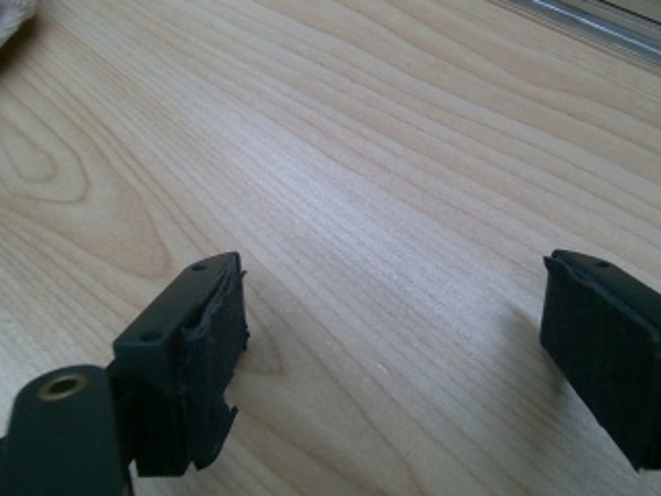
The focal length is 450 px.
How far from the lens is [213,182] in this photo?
0.130 meters

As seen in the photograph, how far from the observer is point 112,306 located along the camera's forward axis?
11.1 centimetres

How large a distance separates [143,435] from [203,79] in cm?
12.1

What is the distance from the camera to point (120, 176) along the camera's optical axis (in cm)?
13.2

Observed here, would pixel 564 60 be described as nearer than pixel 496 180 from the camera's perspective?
No

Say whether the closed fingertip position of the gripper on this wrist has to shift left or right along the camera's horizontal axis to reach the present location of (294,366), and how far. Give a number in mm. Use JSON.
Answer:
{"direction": "left", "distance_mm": 24}

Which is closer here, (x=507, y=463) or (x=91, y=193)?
(x=507, y=463)

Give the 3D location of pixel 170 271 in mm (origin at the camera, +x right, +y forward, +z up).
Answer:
(-40, 115, -6)

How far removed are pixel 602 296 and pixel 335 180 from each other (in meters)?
0.078

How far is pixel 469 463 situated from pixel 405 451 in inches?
0.52

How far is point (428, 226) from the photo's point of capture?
0.121 metres

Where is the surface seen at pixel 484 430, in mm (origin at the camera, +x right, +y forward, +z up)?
(33, 93, -39)

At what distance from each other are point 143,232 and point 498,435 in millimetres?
100

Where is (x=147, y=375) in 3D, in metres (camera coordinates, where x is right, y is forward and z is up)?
(-0.025, 0.063, -0.017)

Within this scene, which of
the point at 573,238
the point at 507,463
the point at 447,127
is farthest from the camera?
the point at 447,127

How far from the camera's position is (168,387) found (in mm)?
63

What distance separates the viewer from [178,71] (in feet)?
0.508

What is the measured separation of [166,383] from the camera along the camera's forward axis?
6.2 cm

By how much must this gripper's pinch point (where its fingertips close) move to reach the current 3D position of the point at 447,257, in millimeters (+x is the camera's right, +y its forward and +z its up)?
(15, 4, 4)

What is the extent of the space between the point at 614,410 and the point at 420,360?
4.2 cm

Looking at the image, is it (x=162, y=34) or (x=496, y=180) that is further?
(x=162, y=34)

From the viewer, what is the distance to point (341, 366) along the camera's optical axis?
0.103 metres

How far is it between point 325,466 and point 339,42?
0.137 m

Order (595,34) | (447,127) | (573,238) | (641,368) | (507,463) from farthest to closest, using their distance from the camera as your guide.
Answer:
(595,34) > (447,127) > (573,238) > (507,463) > (641,368)

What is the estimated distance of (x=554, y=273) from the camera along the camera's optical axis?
3.28 inches

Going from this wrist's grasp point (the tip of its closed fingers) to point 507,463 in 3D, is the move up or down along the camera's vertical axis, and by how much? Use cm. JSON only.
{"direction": "down", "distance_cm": 3.8}

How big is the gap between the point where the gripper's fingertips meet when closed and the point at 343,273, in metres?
0.012
